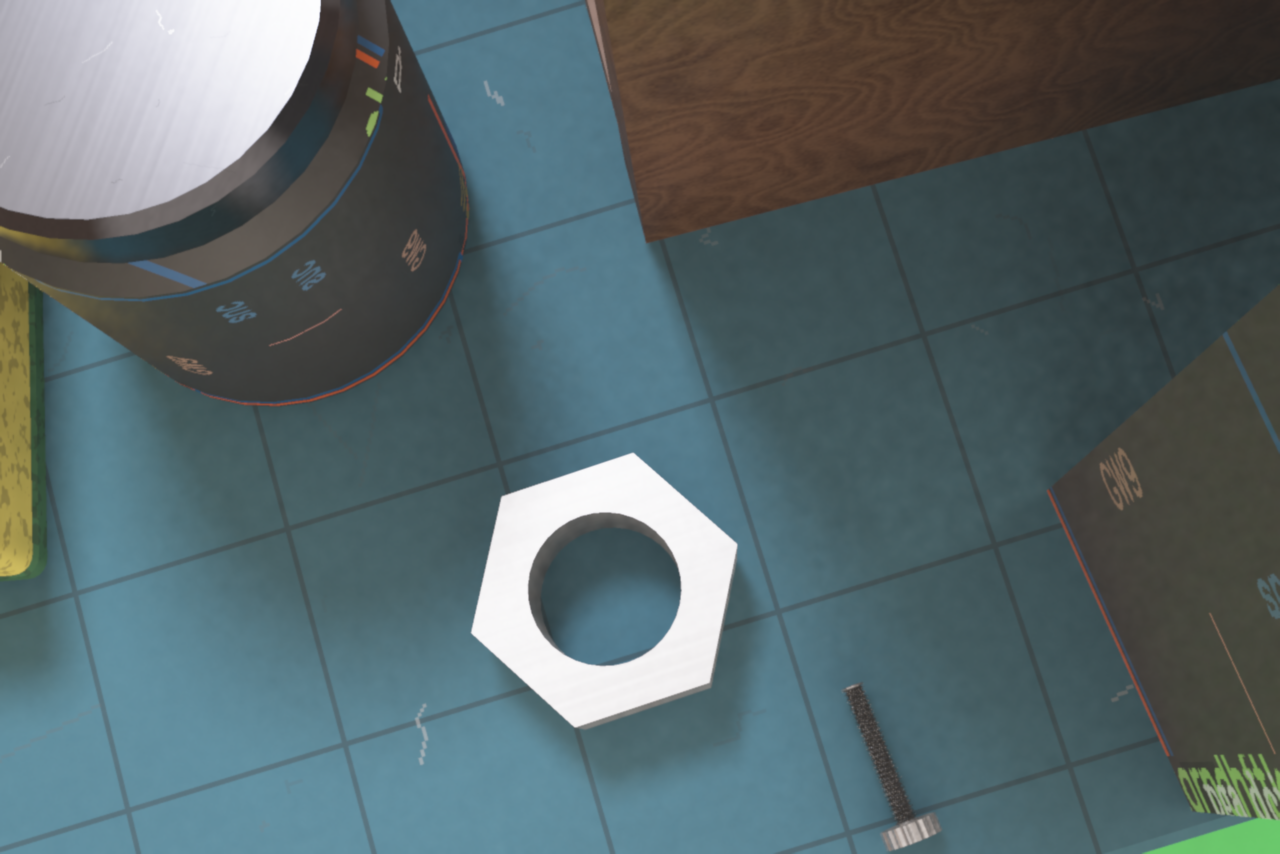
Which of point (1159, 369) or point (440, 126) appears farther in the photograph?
point (1159, 369)

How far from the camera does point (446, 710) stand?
31.7 cm

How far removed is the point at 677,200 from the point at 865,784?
0.101 meters

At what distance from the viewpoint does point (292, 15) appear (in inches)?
9.09

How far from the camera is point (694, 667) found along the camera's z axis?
296mm

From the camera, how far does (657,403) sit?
1.064 ft

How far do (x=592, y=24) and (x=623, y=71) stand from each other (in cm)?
8.4

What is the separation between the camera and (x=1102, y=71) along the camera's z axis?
0.300 metres

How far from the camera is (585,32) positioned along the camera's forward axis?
13.26 inches

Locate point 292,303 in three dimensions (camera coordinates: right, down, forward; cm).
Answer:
(-4.9, -1.8, 26.8)

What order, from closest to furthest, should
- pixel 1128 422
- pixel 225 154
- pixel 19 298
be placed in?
pixel 225 154, pixel 1128 422, pixel 19 298

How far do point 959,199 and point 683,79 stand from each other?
8.7 centimetres

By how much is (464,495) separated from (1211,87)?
0.146m

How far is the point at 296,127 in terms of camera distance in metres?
0.231

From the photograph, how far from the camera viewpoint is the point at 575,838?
1.024 feet

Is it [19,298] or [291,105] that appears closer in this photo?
[291,105]

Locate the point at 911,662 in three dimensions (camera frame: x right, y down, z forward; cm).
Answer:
(4.5, 3.9, 31.4)
